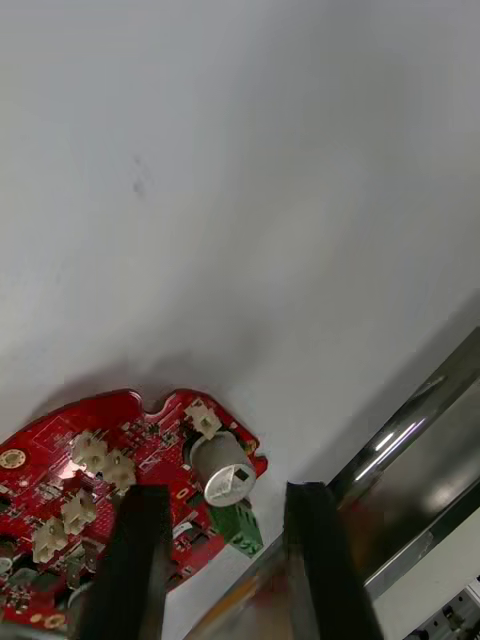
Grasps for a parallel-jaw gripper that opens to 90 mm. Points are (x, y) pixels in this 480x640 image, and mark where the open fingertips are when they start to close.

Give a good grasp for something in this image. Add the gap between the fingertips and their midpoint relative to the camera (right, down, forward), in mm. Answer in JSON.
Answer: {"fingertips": [[154, 481], [272, 422]], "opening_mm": 38, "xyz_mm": [-5, 42, 117]}

